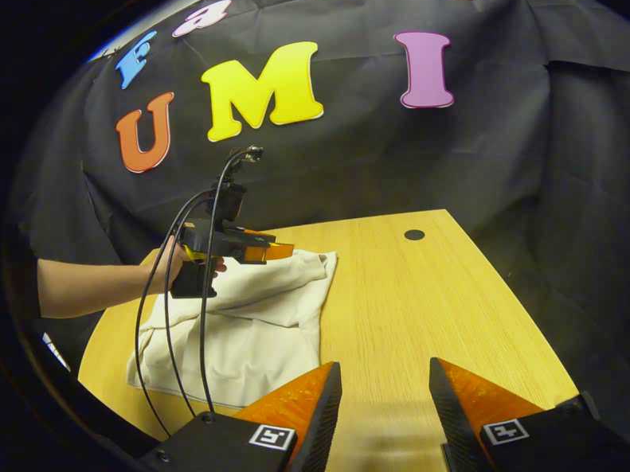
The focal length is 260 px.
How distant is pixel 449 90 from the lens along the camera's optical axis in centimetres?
54.0

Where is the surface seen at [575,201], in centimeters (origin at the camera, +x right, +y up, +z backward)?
(70.2, 13.6, -42.8)

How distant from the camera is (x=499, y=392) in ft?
0.24

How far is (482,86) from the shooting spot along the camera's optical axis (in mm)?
506

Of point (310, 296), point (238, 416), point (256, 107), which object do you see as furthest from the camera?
point (256, 107)

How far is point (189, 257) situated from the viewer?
318 millimetres

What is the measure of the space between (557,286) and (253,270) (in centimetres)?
88.2

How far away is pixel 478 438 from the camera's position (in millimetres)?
46

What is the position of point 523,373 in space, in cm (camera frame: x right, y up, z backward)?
(27.9, -22.3, -21.9)

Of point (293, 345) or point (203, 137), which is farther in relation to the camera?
point (203, 137)

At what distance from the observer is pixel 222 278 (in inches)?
22.84

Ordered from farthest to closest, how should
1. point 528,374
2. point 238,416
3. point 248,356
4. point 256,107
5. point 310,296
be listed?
point 256,107, point 310,296, point 248,356, point 528,374, point 238,416

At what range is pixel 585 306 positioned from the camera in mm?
380

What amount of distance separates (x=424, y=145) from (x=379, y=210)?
275mm

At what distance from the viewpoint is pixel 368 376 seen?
1.006 feet

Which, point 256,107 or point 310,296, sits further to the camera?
point 256,107

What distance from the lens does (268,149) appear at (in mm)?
710

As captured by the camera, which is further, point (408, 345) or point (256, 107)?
point (256, 107)

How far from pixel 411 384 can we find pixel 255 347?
10.16 inches

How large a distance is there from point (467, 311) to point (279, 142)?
2.214ft

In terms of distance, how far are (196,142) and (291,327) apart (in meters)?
0.68

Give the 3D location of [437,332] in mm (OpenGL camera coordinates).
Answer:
(188, -175, -345)

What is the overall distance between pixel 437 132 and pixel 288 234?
56.8cm
